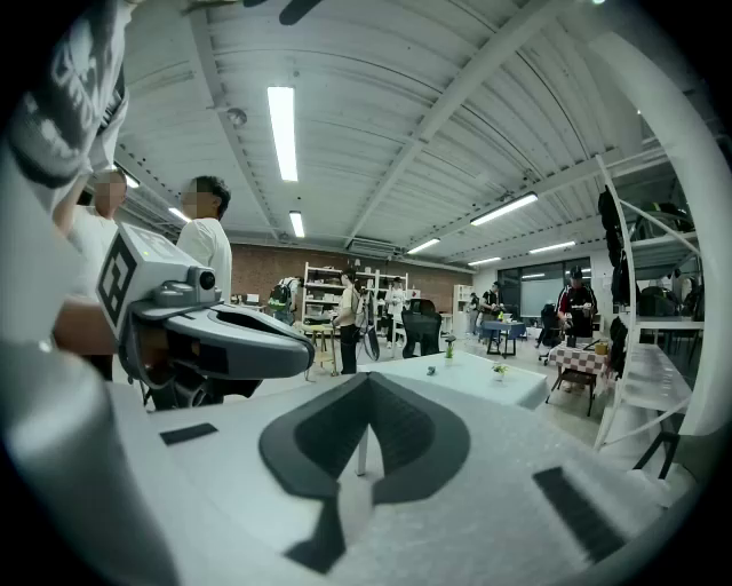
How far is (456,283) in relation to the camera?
5.777m

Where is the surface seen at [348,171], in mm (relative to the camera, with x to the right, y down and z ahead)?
(-305, -1734, 2219)

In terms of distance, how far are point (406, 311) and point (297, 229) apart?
2.962 metres

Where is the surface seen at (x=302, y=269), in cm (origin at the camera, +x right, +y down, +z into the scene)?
(-199.9, -60.1, 495.0)

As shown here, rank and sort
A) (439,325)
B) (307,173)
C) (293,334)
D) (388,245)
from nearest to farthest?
(293,334) < (439,325) < (307,173) < (388,245)

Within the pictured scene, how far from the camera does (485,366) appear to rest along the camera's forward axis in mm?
831

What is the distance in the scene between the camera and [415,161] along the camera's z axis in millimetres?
1965

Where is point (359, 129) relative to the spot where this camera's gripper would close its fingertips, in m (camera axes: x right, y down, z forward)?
(-0.096, -1.810, 1.382)

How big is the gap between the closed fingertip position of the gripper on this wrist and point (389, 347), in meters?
4.262

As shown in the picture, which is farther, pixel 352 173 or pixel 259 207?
pixel 259 207

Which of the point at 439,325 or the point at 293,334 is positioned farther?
the point at 439,325

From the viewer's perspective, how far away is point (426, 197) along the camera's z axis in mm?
2759

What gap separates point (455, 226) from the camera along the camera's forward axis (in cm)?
347.8

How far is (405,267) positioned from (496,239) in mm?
2820

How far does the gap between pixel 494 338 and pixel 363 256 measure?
4223mm

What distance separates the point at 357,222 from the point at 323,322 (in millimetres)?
2426

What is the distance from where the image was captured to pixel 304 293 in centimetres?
449.8

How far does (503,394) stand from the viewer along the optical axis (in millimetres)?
518

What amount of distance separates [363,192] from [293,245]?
3073mm

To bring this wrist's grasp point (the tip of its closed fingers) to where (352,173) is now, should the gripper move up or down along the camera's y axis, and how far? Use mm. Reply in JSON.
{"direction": "up", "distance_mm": 1786}

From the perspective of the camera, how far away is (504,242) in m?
4.082

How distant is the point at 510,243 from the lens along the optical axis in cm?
393.5

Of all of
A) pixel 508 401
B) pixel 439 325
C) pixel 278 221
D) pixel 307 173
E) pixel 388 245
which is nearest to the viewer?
pixel 508 401

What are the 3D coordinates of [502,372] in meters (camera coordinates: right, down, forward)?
(0.603, 0.375, 0.617)

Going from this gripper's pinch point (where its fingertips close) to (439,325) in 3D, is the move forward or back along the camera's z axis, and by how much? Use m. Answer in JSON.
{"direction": "forward", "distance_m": 1.715}

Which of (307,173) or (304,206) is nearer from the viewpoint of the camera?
(307,173)

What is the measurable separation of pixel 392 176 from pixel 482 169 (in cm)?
127.3
